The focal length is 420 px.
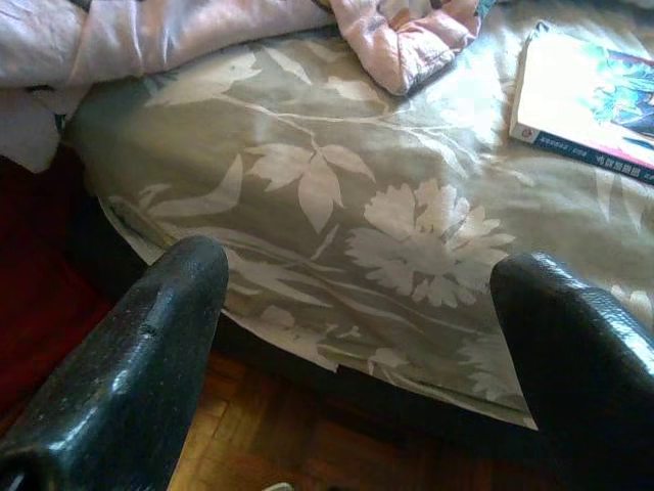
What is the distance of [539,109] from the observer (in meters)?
0.305

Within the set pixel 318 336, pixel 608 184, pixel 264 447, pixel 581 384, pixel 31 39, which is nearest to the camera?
pixel 581 384

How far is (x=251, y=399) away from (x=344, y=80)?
1.520 ft

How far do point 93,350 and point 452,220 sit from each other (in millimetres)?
250

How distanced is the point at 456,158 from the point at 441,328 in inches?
5.49

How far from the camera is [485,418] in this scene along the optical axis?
431mm

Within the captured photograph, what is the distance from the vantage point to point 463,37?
328mm

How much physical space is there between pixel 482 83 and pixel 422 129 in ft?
0.291

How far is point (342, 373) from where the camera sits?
458 mm

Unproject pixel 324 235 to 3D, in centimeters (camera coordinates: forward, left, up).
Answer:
(30.3, 0.4, 0.8)

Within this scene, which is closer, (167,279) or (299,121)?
(167,279)

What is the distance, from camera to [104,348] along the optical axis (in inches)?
2.39

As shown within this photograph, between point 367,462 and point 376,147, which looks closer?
point 376,147

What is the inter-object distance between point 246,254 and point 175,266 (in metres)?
0.272

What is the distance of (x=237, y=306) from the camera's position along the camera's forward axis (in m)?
0.403

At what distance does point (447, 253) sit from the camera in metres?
0.281

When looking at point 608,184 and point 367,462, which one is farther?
point 367,462

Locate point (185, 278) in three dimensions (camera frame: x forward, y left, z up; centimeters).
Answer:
(7.8, 2.7, -0.6)

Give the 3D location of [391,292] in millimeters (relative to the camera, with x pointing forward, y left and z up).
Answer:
(325, -48, -35)

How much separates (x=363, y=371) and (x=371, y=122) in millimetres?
259

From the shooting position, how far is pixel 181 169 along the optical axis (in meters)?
0.306

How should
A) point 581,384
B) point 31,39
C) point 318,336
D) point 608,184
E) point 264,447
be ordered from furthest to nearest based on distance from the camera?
point 264,447 → point 318,336 → point 608,184 → point 31,39 → point 581,384

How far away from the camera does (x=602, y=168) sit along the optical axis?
0.289 m
